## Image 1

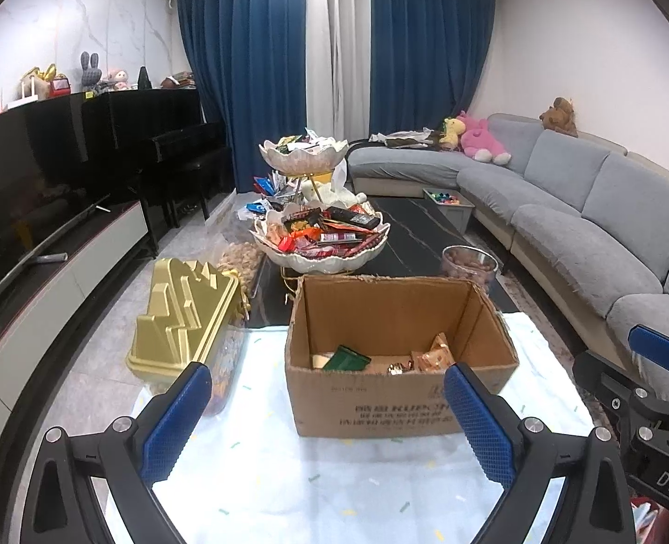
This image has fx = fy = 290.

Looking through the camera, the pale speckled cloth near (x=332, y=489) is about 0.258 m away.
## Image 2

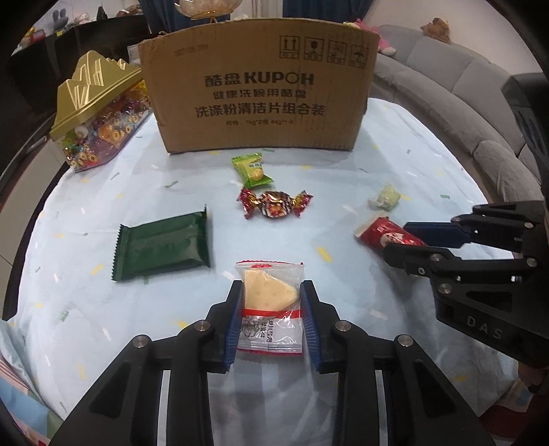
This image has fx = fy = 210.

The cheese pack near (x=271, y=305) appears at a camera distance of 0.112 m.
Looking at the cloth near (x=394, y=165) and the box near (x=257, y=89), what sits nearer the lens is the box.
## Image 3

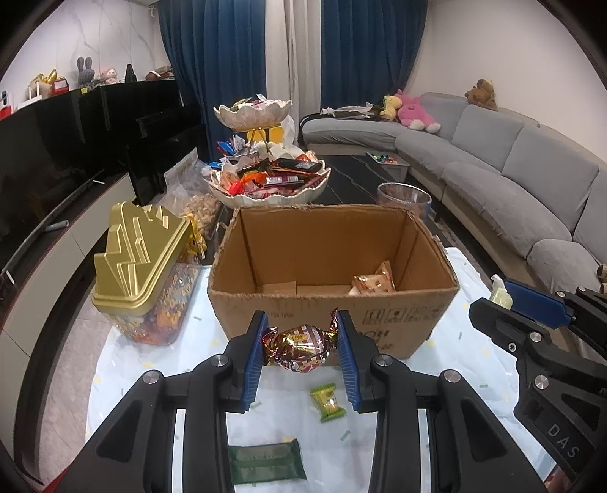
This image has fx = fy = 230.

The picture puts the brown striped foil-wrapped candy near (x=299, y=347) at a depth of 0.099 m.
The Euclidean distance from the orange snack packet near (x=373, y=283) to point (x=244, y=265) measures 0.178 m.
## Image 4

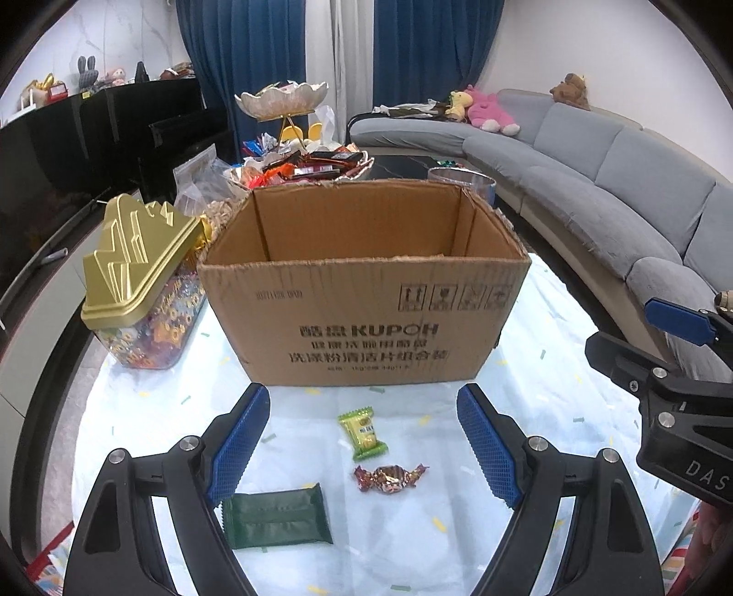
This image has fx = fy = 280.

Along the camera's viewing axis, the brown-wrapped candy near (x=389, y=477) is 0.191 m out.
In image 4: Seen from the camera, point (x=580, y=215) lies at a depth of 0.720 m.
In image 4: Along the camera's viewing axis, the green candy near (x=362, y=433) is 0.221 m out.
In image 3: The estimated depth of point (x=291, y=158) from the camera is 0.599 m.
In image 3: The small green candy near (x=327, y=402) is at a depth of 0.229 m.
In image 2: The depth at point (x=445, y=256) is 0.087 m.
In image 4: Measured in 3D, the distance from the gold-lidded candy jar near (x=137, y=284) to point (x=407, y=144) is 1.799 m.
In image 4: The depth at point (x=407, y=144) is 1.583 m.
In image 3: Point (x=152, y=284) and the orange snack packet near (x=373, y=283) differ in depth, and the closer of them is point (x=152, y=284).
